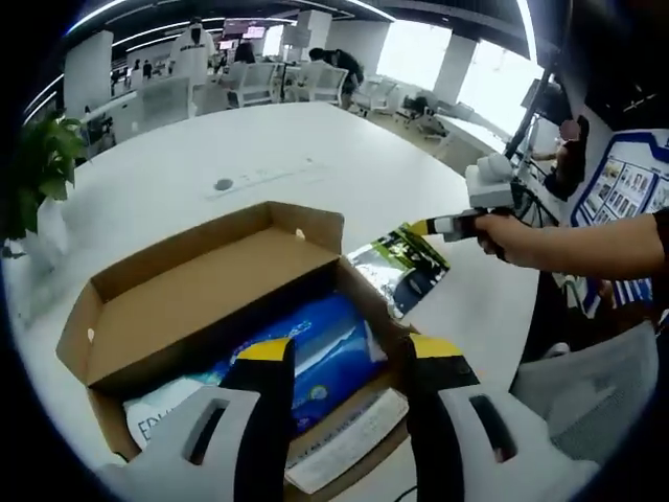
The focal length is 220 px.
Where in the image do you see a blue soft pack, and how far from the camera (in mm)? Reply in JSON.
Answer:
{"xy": [324, 350], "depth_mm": 169}

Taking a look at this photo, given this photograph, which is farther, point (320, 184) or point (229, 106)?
point (229, 106)

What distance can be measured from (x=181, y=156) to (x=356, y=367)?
60.0 cm

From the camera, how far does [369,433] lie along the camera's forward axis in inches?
4.82

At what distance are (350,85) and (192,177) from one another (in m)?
3.034

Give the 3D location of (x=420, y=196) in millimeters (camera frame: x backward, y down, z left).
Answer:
(-500, -111, -180)

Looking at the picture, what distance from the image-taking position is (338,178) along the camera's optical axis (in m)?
0.469

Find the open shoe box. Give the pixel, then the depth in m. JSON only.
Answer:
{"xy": [178, 303], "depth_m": 0.157}

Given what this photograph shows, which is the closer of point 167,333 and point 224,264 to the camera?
point 167,333

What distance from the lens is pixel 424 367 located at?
0.076 metres

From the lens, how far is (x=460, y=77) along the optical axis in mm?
3194

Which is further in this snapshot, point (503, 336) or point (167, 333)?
point (503, 336)

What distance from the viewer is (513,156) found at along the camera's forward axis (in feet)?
2.222

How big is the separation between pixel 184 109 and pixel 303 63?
2007 millimetres

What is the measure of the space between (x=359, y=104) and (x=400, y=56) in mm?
2563

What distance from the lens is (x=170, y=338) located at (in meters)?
0.115

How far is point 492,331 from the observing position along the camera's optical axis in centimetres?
28.0

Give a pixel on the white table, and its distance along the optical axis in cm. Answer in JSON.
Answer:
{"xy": [314, 146], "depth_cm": 56.1}

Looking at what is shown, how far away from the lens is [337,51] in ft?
7.159

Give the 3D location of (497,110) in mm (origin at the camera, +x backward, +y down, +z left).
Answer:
(-3063, -2652, -3040)
